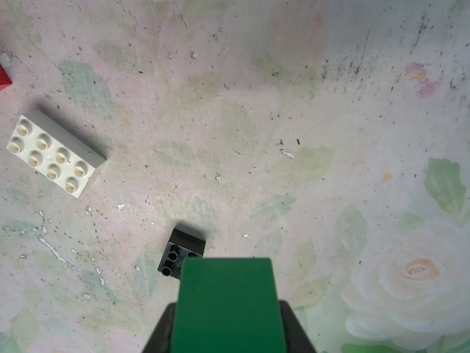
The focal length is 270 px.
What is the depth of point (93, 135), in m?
0.218
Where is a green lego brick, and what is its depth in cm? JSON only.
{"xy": [227, 335], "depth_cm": 7.0}
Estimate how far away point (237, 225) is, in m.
0.234
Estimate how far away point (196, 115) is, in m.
0.207
